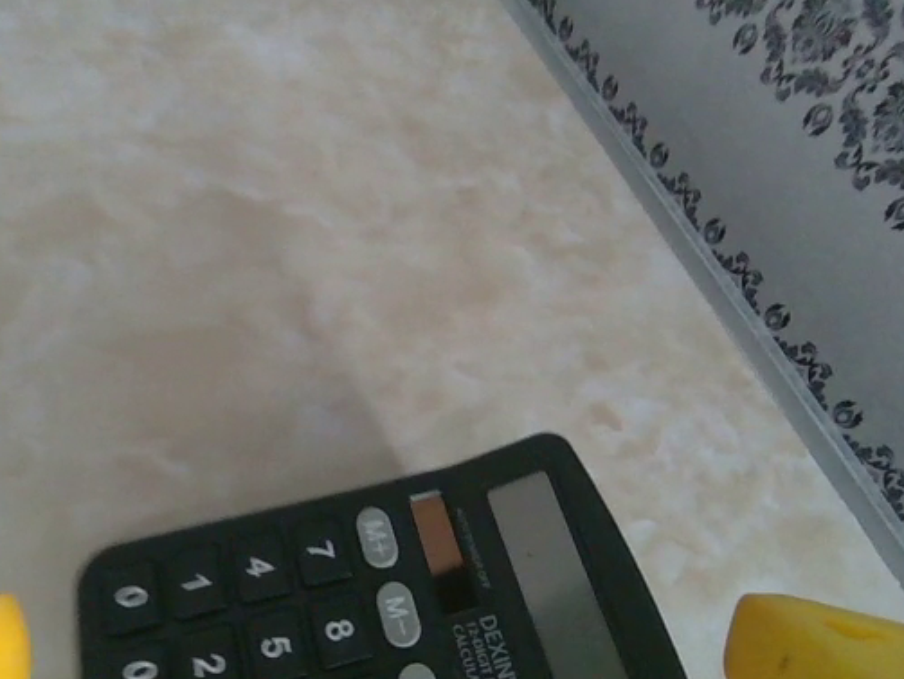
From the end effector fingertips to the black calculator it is 10 cm.
